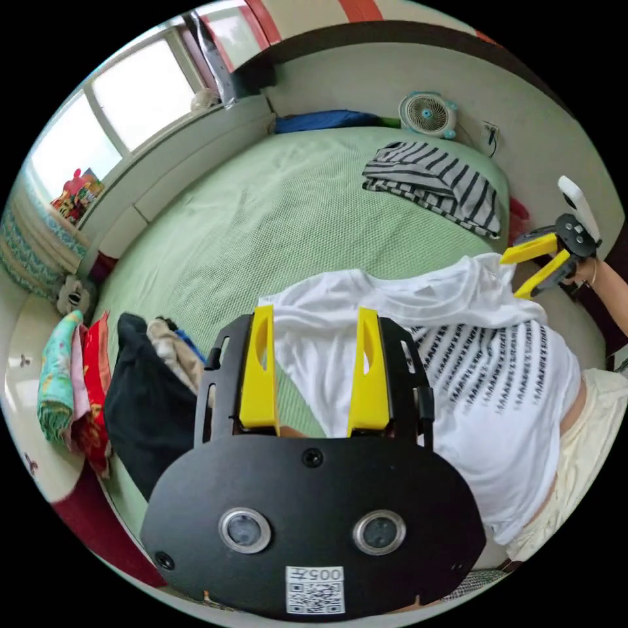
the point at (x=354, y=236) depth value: 37.5 cm
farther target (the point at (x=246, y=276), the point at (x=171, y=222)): the point at (x=171, y=222)
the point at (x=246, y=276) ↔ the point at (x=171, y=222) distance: 84.2 cm
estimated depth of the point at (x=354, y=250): 36.4 cm
